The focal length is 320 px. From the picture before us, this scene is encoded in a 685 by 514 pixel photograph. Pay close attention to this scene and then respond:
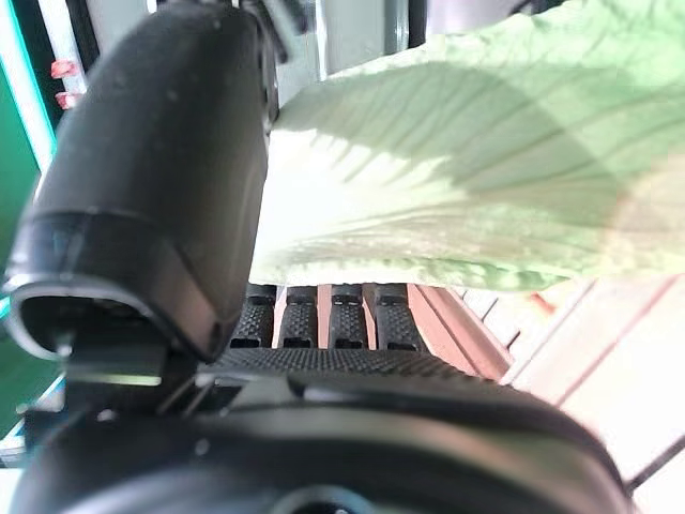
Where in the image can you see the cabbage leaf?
(482, 161)

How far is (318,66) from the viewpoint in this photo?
1.783 meters

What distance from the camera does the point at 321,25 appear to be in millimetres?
1662
